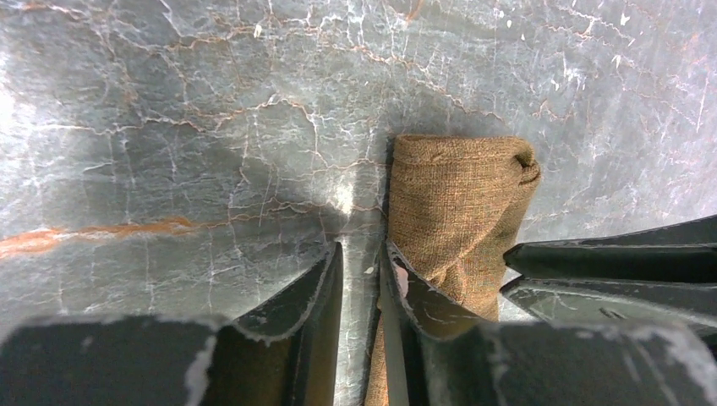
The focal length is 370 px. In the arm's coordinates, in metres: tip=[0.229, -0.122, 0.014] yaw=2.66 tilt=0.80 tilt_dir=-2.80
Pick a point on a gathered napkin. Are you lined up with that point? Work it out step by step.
Gathered napkin: pixel (464, 179)
Going straight down, the gripper lands at: (349, 243)
Gap right in the picture ≈ 0.033 m
Gap up in the picture ≈ 0.030 m
Picture right, in the arm's axes = (cos(yaw), sin(yaw)) = (cos(2.66), sin(2.66)) = (-0.886, 0.463)
Picture up, in the arm's axes = (-sin(yaw), cos(yaw)) = (-0.463, -0.886)
Move = gap right · picture right + gap up · picture up = 0.033 · (-0.886, 0.463) + 0.030 · (-0.463, -0.886) = (-0.043, -0.011) m
New position = tip + move = (0.229, -0.122) + (-0.043, -0.011) = (0.186, -0.133) m
Distance to move = √((-0.043)² + (-0.011)²) = 0.044 m
Lined up (within 0.02 m)? 0.044 ≥ 0.02, so no
